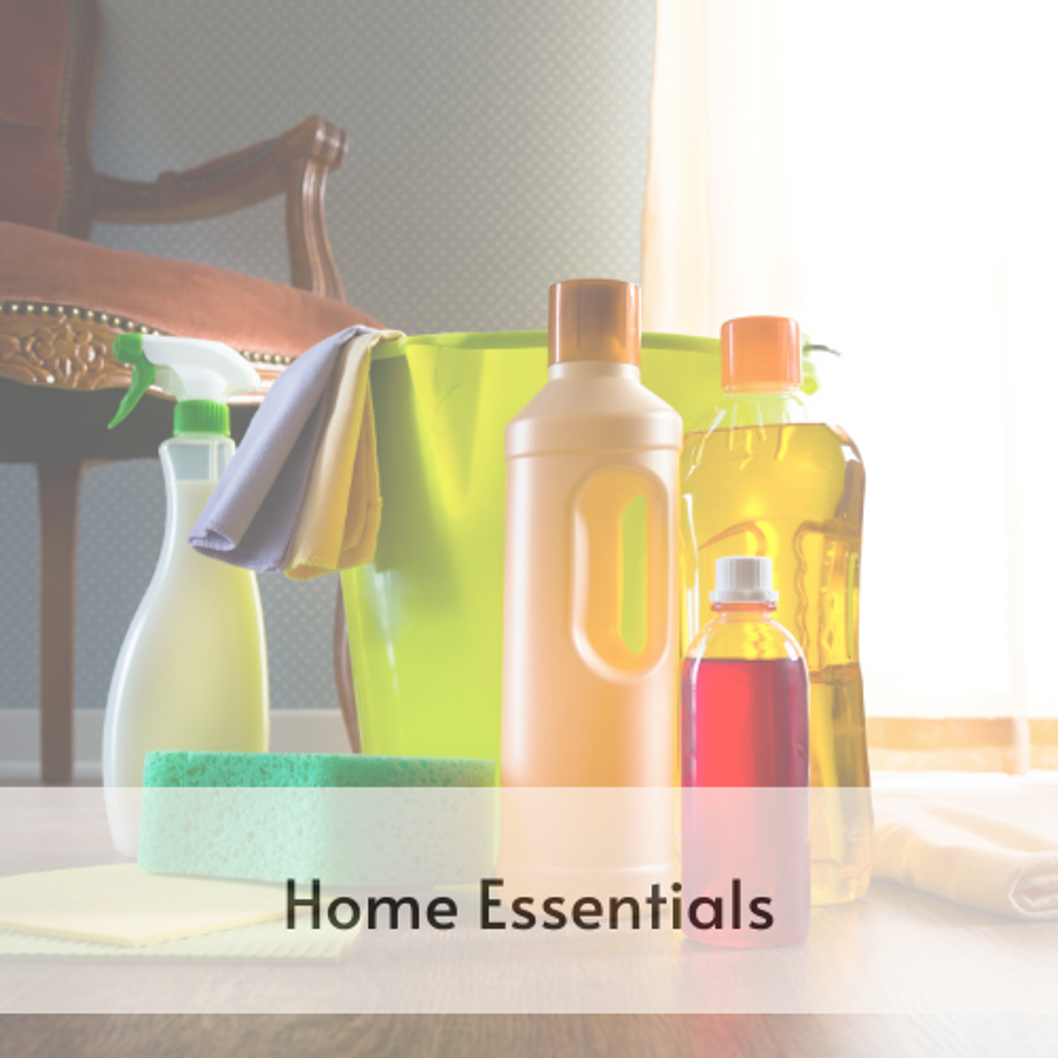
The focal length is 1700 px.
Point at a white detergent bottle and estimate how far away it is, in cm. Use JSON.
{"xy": [591, 606], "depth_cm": 73.6}
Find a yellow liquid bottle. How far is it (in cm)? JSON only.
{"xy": [811, 563], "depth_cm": 80.2}
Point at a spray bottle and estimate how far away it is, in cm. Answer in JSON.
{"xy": [185, 593], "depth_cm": 91.0}
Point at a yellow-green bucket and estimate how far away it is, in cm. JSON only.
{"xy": [462, 530], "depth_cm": 84.0}
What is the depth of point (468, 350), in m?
0.848
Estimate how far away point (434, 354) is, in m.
0.851
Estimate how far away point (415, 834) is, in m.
0.744
